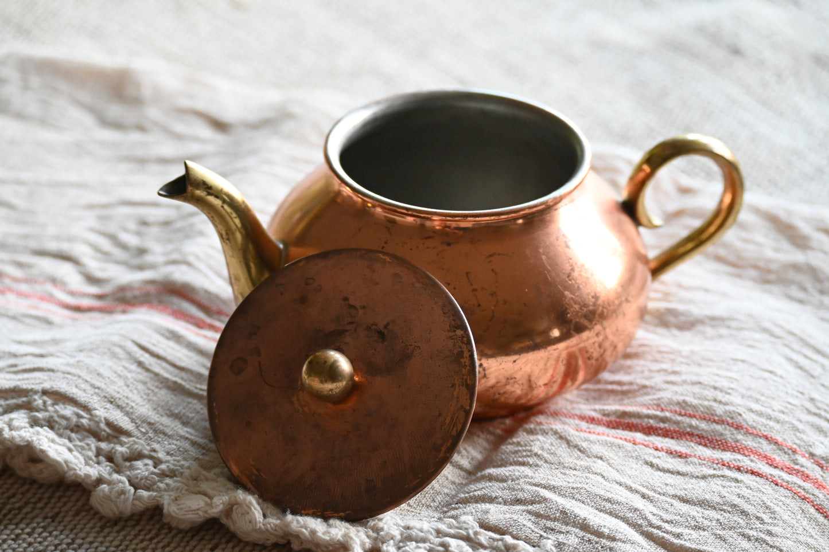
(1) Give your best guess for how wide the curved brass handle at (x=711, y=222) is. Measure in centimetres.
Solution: 4.6 centimetres
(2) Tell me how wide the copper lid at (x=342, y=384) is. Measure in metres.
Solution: 0.093 metres
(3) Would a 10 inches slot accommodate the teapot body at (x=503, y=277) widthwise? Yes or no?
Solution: yes
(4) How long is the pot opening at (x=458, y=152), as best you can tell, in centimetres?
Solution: 10.9 centimetres
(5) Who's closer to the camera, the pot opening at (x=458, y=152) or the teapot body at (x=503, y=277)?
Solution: the teapot body
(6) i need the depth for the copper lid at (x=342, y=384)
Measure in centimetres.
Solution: 38.4 centimetres
